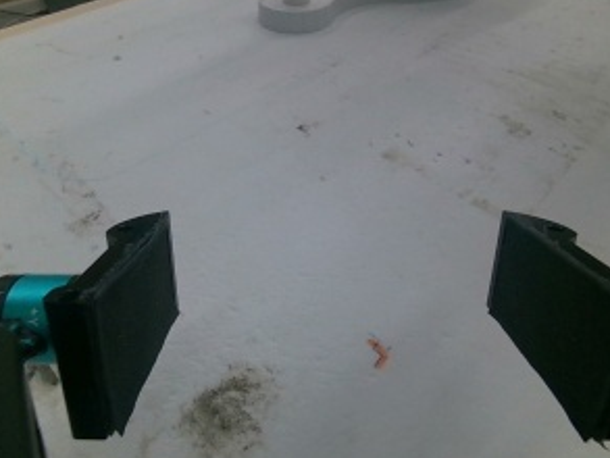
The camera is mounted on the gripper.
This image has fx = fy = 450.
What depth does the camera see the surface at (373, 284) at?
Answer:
17.8 cm
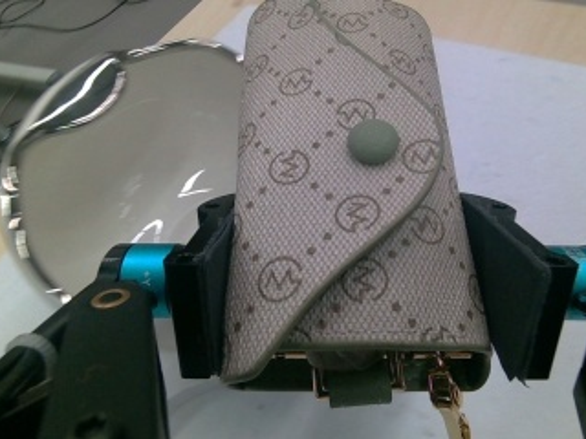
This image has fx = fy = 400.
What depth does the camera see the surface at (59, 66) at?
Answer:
157.2 cm
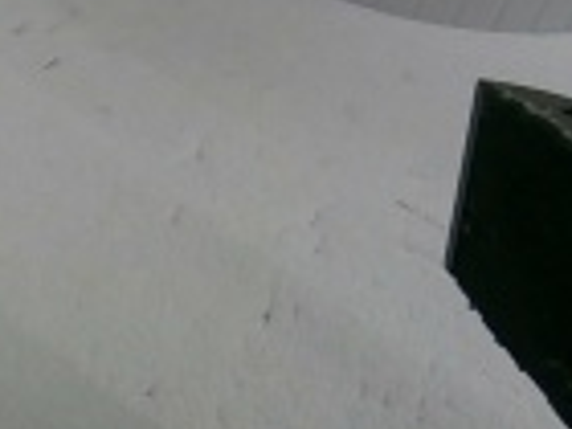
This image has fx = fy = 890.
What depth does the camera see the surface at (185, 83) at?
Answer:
20.8 cm
